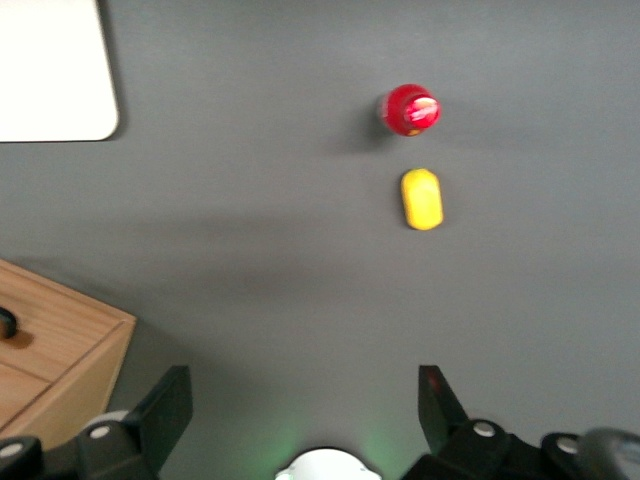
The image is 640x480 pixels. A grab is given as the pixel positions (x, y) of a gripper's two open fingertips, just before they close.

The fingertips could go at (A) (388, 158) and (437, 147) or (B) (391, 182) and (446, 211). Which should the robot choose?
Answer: B

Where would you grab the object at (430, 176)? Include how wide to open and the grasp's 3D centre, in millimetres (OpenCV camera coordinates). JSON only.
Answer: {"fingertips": [[395, 201], [443, 192]], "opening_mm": 63, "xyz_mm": [124, -57, 507]}

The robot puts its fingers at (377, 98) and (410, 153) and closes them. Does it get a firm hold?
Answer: No

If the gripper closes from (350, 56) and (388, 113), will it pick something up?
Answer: No

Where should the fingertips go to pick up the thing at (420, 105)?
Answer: [[410, 151], [416, 75]]

